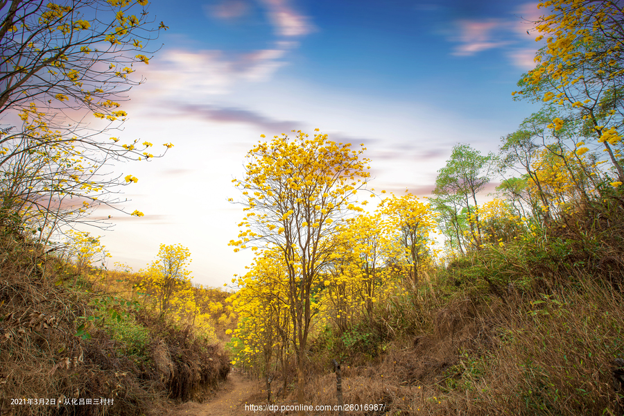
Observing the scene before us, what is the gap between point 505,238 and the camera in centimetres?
809

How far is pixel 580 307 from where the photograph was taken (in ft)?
10.6

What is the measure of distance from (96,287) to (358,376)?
7717mm

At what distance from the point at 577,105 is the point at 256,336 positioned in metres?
13.6

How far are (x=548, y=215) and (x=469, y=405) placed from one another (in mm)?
4794

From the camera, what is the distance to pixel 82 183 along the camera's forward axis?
340 cm

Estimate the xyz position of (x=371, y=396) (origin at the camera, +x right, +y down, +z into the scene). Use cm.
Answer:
(123, 391, 478)

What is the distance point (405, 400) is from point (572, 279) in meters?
3.60

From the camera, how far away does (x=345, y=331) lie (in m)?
9.41

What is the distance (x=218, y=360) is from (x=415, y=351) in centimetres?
1249

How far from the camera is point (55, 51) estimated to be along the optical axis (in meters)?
2.96

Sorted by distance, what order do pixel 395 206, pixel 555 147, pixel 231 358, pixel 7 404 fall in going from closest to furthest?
pixel 7 404 → pixel 555 147 → pixel 395 206 → pixel 231 358

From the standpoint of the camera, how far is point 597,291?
3.42m

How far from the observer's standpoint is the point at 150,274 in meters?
14.0

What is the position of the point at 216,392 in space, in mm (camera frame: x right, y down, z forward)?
(-5428, 10520, 13148)

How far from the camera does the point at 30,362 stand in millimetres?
3236

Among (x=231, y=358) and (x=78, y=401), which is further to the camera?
(x=231, y=358)

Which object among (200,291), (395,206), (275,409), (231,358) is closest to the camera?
(275,409)

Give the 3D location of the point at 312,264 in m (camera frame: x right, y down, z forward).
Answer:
(0.01, 1.55, 6.32)

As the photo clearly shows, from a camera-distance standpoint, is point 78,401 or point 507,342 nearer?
point 507,342

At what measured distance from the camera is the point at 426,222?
32.2 feet

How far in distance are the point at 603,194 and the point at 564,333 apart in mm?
3666

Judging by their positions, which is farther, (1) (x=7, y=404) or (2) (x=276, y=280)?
(2) (x=276, y=280)
